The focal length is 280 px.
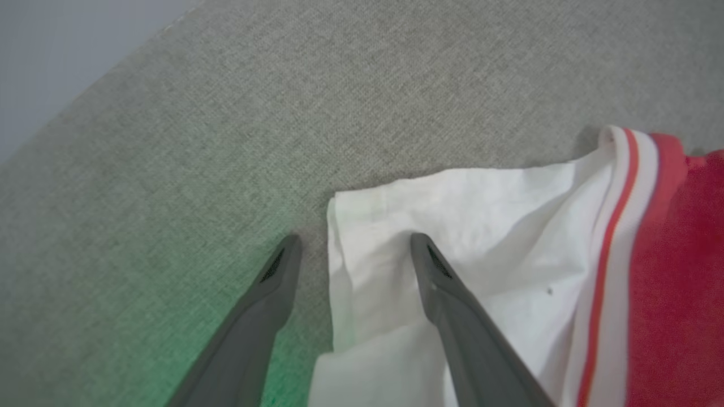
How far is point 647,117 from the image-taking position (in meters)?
0.128

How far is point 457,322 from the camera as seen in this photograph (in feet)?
0.230

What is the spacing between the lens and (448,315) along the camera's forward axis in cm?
7.3

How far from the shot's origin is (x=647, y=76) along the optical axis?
13.0 cm

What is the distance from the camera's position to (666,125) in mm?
128

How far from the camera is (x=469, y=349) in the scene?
2.48 inches

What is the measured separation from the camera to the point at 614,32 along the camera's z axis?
0.133m

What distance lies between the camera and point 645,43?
13.3cm
